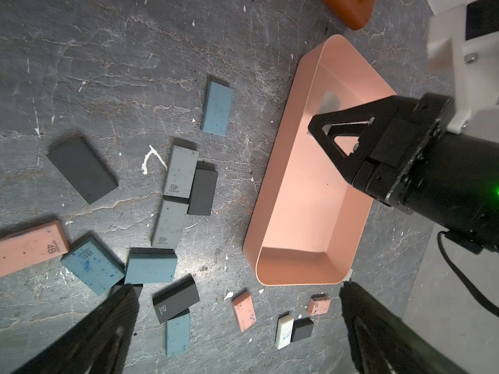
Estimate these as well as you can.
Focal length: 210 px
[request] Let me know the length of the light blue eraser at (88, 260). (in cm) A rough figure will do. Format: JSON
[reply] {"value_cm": 4}
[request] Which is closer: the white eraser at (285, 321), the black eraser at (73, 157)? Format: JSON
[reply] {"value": "black eraser"}
